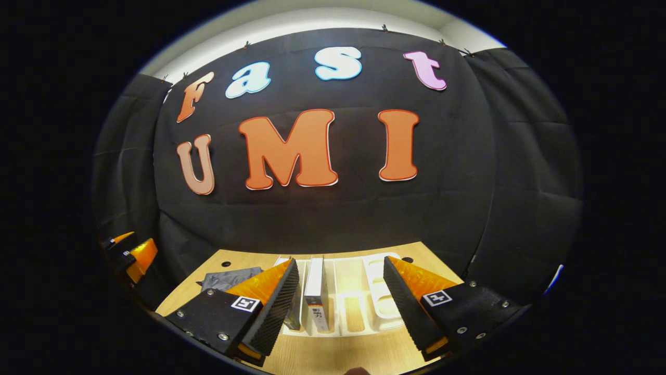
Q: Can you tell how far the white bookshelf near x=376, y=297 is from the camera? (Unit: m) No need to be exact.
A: 0.30 metres
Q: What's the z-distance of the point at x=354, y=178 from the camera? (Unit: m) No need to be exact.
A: 0.64 metres
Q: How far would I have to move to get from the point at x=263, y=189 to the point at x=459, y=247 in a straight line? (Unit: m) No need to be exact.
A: 1.09 metres
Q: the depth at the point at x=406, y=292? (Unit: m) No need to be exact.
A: 0.08 metres
